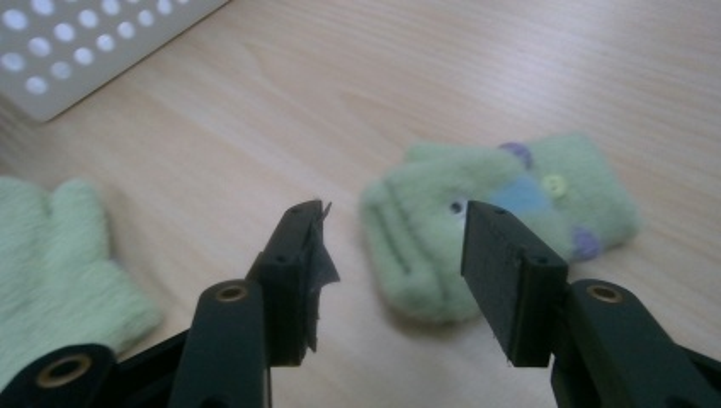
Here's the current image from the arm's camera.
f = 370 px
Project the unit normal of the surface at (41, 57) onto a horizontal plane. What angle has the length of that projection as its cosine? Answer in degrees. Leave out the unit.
4
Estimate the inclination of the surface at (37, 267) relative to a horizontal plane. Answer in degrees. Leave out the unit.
27
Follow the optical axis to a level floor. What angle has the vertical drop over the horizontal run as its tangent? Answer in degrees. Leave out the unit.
58
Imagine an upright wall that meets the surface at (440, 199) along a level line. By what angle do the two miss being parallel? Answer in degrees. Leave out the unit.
76
